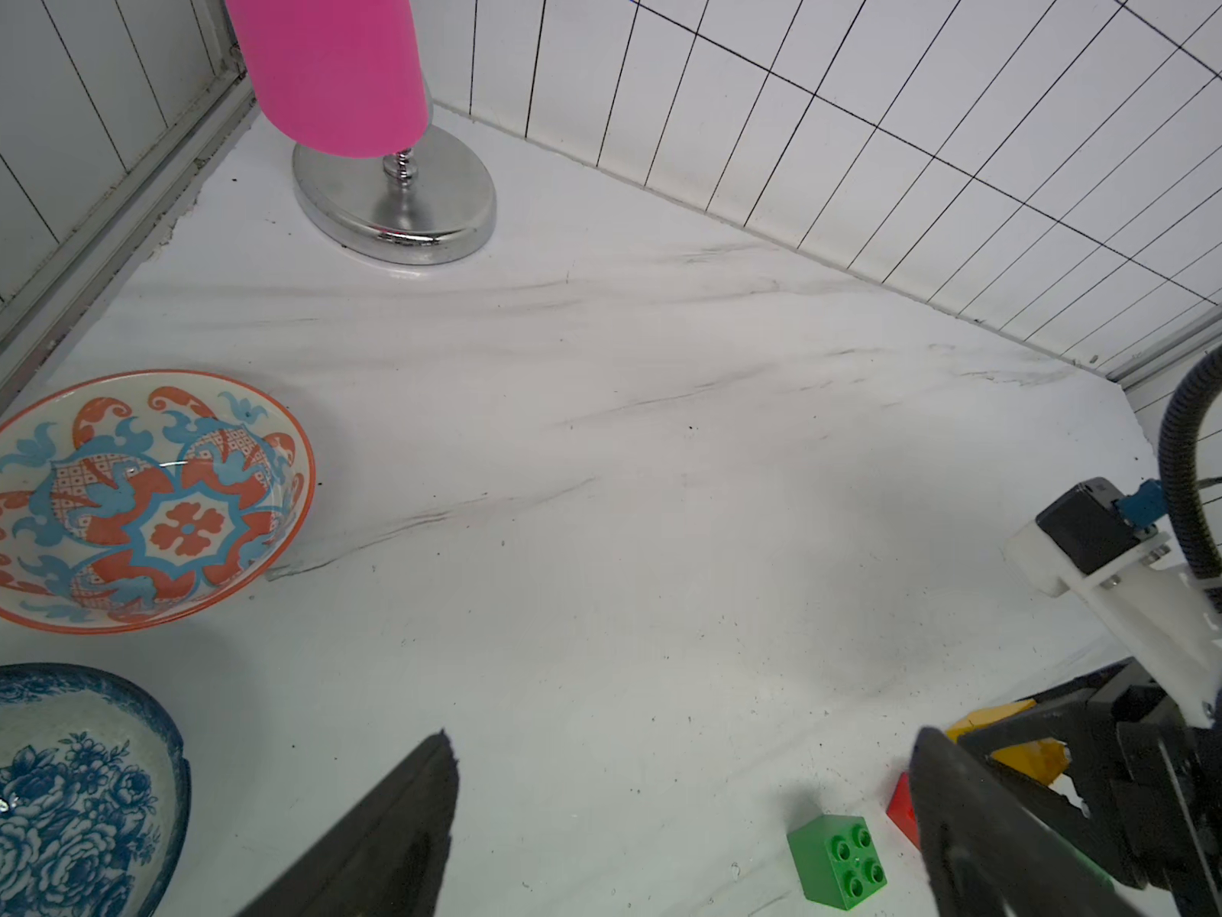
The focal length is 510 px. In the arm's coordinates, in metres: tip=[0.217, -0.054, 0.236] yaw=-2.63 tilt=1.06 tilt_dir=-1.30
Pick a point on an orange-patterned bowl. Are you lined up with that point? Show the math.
Orange-patterned bowl: pixel (125, 502)
Going straight down, the gripper lands at: (496, 780)
Offset right in the picture ≈ -0.198 m
Offset up in the picture ≈ 0.110 m
Picture right, in the arm's axes = (cos(yaw), sin(yaw)) = (cos(-2.63), sin(-2.63)) = (-0.872, -0.490)
Picture up, in the arm's axes = (-sin(yaw), cos(yaw)) = (0.490, -0.872)
Move = offset right × picture right + offset up × picture up = -0.198 × (-0.872, -0.490) + 0.110 × (0.490, -0.872) = (0.227, 0.001) m
Target = tip + move = (0.217, -0.054) + (0.227, 0.001) = (0.444, -0.053) m
Distance to move = √(0.227² + 0.001²) = 0.227 m
Lined up (within 0.02 m)? 0.227 ≥ 0.02, so no
